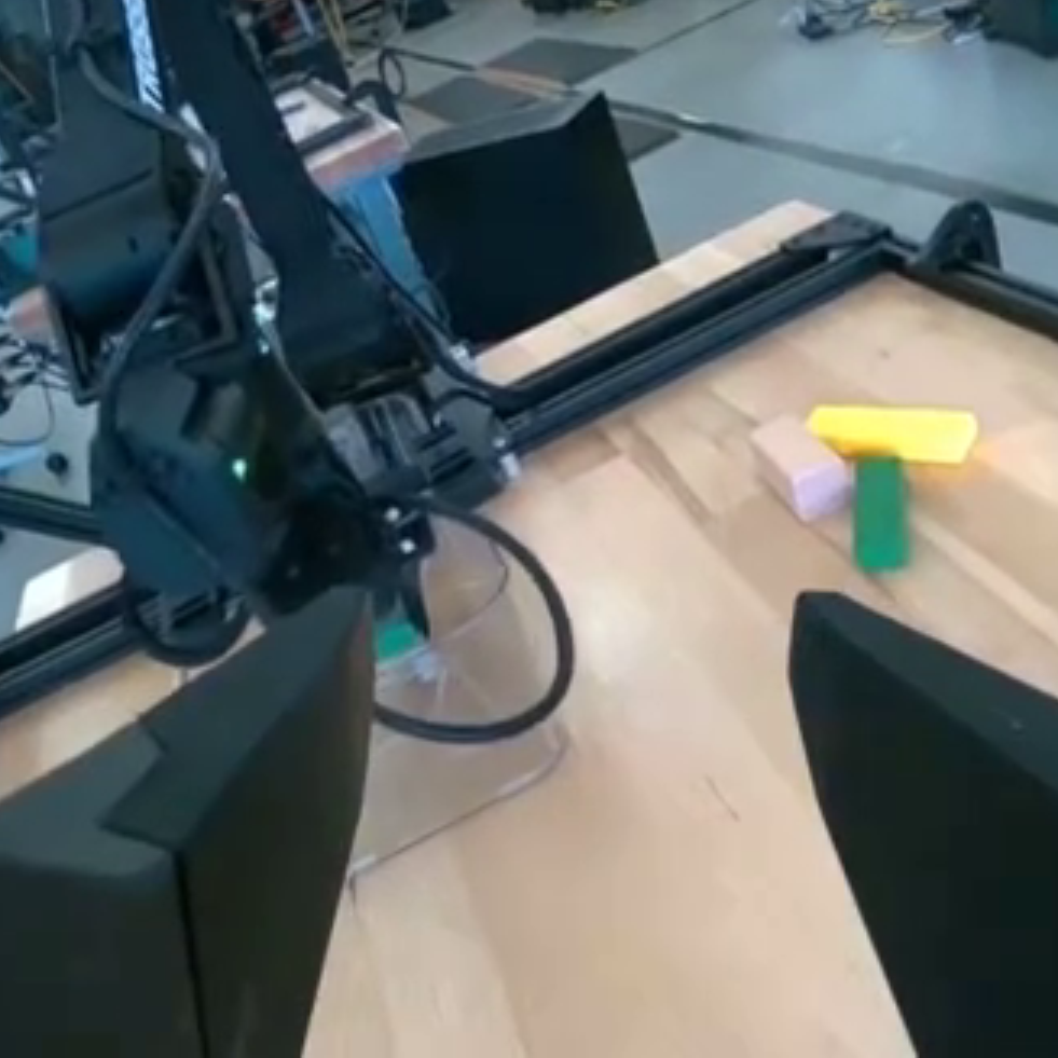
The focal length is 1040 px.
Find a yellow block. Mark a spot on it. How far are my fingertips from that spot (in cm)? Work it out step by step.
Where the fingertips would meet: pixel (579, 642), depth ≈ 10.9 cm
Yellow block: pixel (917, 431), depth ≈ 56.4 cm
Ahead = object depth - fingertip depth = 56.4 - 10.9 = 45.5 cm
Right of the fingertips ≈ 22.8 cm
Down from the fingertips ≈ -3.6 cm
Distance = sqrt(ahead^2 + right^2 + down^2) = sqrt(45.5^2 + 22.8^2 + (-3.6)^2) = 51.0 cm
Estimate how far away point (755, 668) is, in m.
0.487
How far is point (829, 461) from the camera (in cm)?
55.6
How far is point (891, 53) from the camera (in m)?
3.913
